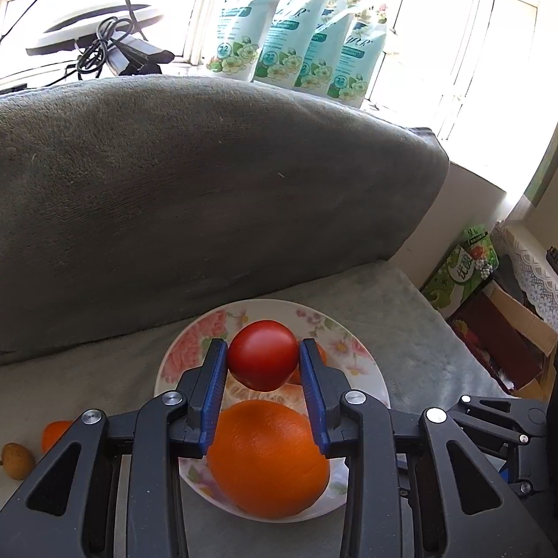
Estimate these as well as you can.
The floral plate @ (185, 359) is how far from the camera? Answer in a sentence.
The depth is 18.8 cm.
